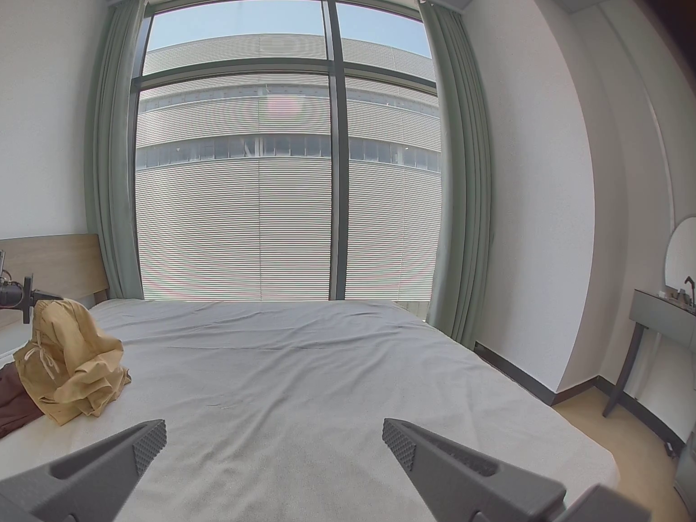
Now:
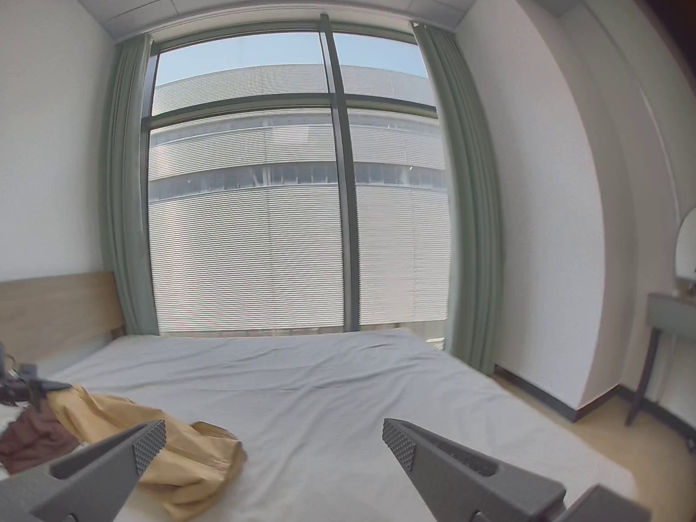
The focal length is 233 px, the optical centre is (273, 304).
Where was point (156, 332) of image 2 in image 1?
[140, 297]
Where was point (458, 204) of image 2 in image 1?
[449, 186]
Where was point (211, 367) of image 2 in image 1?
[194, 329]
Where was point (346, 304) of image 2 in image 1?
[332, 277]
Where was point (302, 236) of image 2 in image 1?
[292, 206]
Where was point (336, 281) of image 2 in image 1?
[324, 255]
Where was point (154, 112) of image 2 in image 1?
[145, 74]
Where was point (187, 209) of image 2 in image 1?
[174, 178]
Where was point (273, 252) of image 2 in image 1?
[261, 221]
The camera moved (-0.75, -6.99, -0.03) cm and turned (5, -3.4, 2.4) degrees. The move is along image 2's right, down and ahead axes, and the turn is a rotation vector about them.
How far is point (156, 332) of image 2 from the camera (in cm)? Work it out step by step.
Same point in image 1: (140, 297)
Lens distortion: too large to triangulate
Depth by eye ≈ 156.3 cm
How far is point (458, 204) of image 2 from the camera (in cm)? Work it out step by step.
Same point in image 1: (449, 186)
Lens distortion: too large to triangulate
Depth by eye ≈ 121.2 cm
